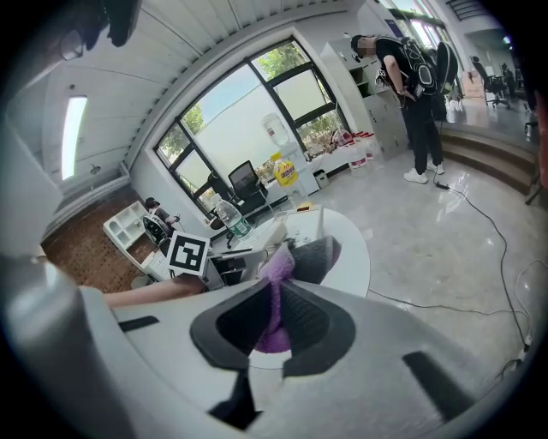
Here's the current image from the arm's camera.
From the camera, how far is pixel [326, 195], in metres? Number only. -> 1.780
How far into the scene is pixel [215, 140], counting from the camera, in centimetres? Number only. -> 216.5
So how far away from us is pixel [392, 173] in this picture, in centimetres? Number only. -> 126.3
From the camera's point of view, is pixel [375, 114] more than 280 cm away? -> no
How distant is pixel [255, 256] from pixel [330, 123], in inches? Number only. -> 105.1
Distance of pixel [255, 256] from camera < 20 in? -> yes
